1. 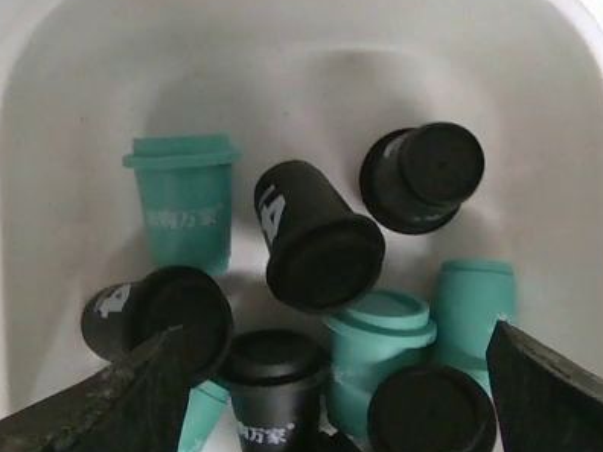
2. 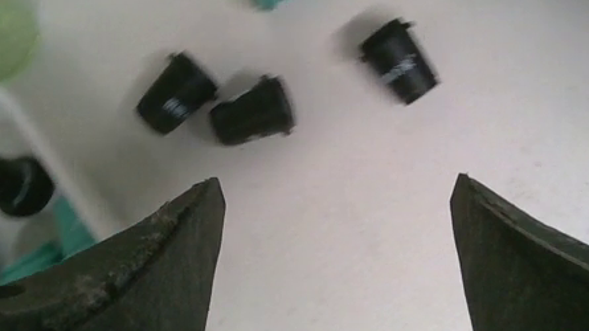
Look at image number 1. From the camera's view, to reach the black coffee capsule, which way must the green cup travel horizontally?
Right.
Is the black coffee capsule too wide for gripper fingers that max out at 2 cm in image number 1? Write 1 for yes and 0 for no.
1
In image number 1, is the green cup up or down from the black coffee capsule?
Up.
